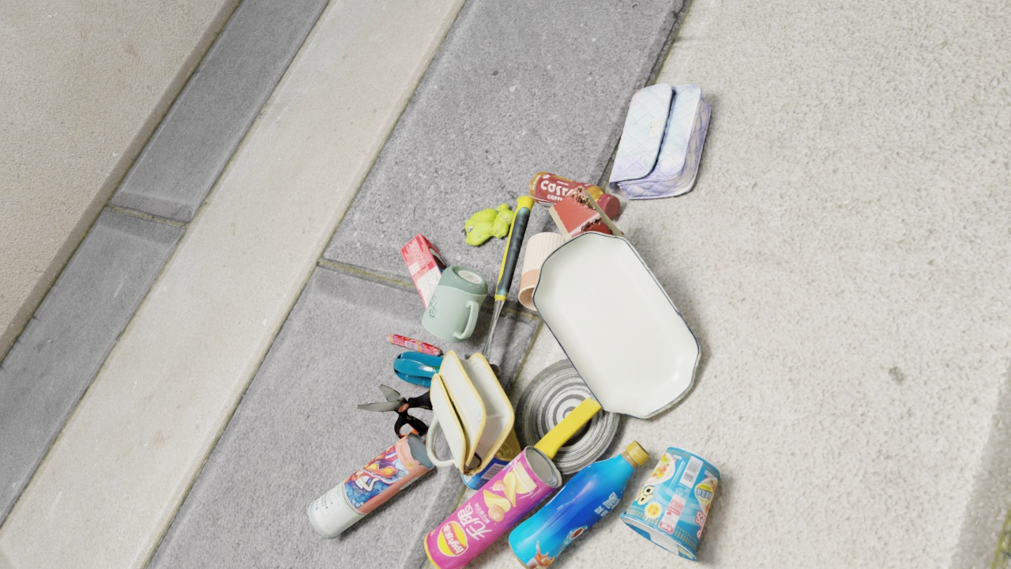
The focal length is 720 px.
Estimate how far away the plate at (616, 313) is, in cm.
100.4
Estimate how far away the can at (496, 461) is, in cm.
108.2
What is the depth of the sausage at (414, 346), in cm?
131.7
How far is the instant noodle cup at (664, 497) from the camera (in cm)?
88.2
